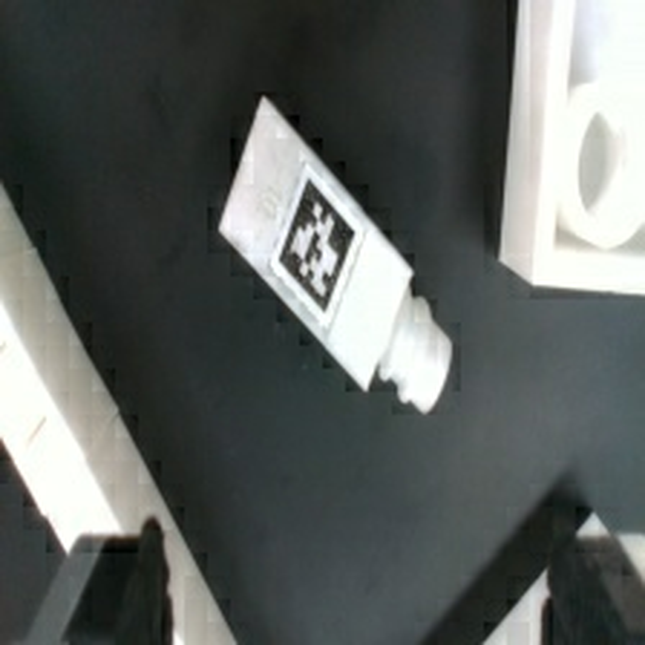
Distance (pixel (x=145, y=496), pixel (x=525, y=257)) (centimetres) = 16.1
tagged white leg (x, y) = (x=326, y=246)
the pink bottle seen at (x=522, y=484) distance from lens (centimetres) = Not in view.
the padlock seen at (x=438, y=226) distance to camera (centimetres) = Padlock not found.
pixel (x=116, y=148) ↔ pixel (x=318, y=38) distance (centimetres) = 8.4
